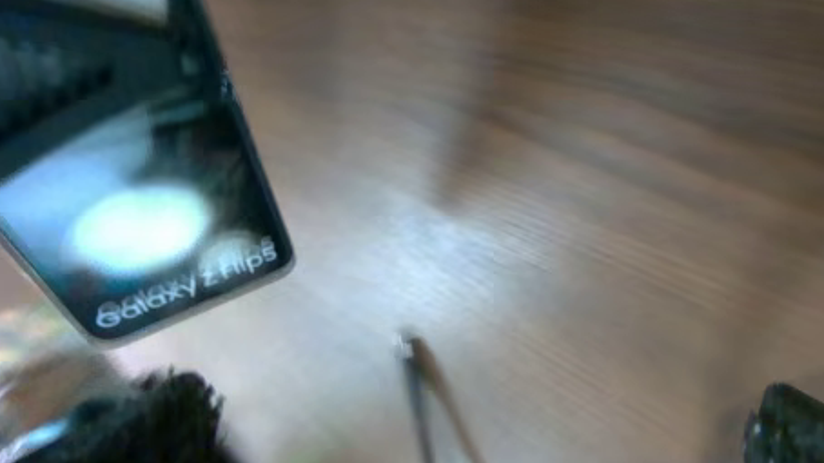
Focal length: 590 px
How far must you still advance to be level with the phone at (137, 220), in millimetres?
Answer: 83 millimetres
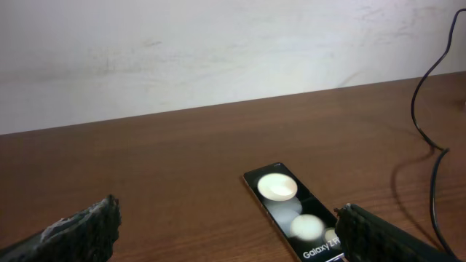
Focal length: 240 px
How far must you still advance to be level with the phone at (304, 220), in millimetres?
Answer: 139 millimetres
